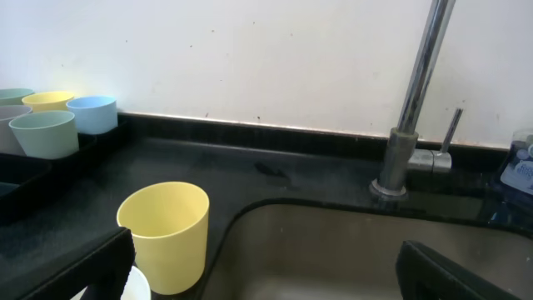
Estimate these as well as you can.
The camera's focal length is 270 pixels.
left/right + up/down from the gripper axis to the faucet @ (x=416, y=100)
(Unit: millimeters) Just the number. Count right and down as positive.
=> (192, 31)
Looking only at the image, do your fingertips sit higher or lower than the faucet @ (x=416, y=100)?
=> lower
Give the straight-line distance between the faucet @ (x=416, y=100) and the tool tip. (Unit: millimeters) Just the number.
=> 338
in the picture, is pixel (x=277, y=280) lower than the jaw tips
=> yes
